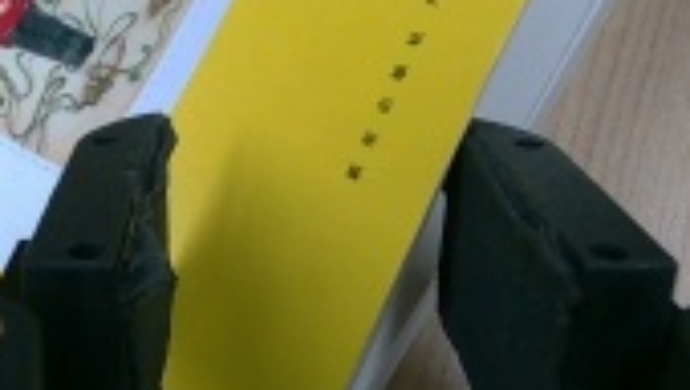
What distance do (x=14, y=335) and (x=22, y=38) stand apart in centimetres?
8.0

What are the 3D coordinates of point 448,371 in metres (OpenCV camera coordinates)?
(0.013, 0.023, 0.118)

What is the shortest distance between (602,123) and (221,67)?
6.0 cm

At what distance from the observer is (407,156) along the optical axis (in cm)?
9.8

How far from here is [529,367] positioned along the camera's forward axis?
8.0cm

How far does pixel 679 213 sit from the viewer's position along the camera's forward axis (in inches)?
5.09

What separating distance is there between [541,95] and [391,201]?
42 mm

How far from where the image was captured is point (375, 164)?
0.099 metres

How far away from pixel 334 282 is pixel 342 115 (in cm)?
2.0

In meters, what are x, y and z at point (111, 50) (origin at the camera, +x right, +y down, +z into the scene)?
(-0.034, -0.021, 0.127)

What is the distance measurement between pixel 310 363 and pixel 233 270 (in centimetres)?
1.4

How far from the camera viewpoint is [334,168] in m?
0.100

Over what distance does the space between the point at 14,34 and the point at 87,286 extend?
0.259 feet

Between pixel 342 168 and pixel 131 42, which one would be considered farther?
pixel 131 42

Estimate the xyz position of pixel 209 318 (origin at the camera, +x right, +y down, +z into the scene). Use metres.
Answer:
(-0.015, 0.014, 0.095)

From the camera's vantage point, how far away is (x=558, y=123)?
0.136m

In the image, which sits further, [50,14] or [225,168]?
[50,14]

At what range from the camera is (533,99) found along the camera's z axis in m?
0.127

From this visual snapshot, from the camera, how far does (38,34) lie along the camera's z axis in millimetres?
133

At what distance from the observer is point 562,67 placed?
5.30 inches

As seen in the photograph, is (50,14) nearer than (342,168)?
No
